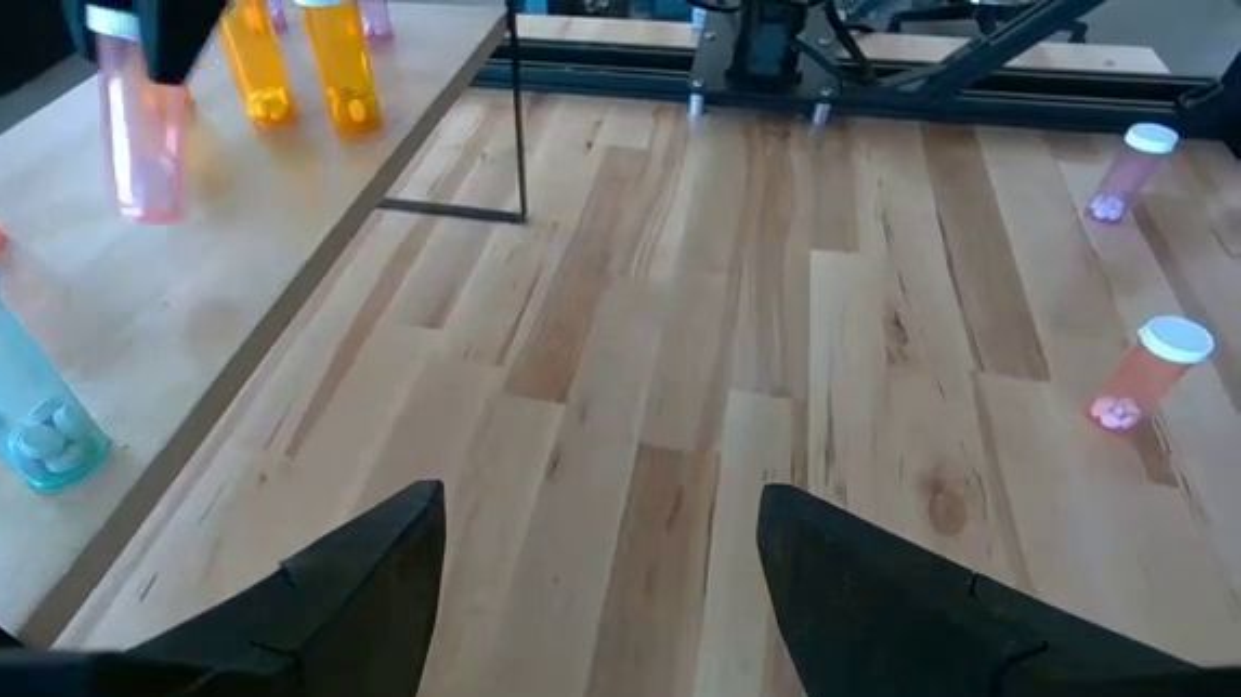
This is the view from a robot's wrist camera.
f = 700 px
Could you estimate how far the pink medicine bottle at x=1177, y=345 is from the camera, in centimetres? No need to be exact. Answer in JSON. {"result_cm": 33}
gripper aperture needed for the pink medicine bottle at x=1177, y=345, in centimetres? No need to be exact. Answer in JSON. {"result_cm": 3}
